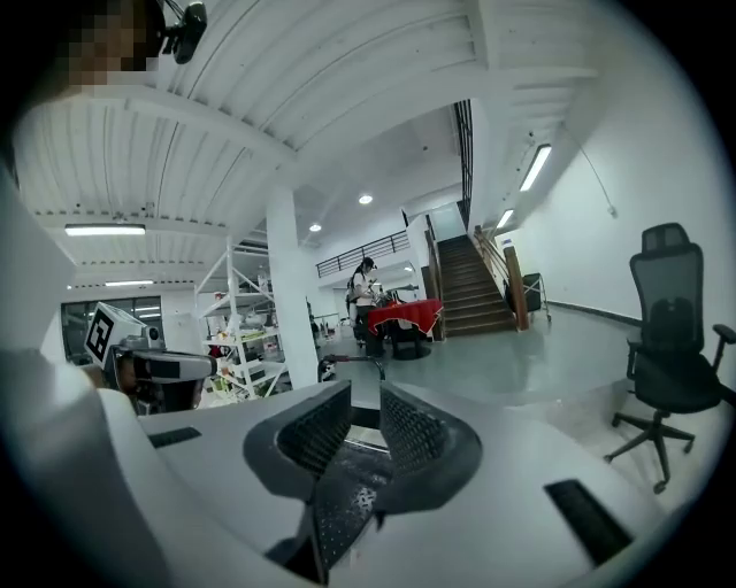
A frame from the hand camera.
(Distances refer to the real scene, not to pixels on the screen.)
[INFO] pixel column 288, row 343 to pixel column 439, row 224 dist: 26.7 feet
[INFO] straight-line distance pixel column 351, row 206 to pixel column 393, row 312: 21.0 feet
[INFO] pixel column 288, row 343 depth value: 5.4 feet
[INFO] pixel column 482, row 363 depth: 5.1 feet
[INFO] range to pixel column 439, row 224: 24.1 feet
[INFO] viewer distance to pixel column 332, row 204: 21.8 feet
[INFO] depth reading for pixel column 393, row 312: 6.8 feet
[INFO] depth reading for pixel column 344, row 227: 27.2 feet
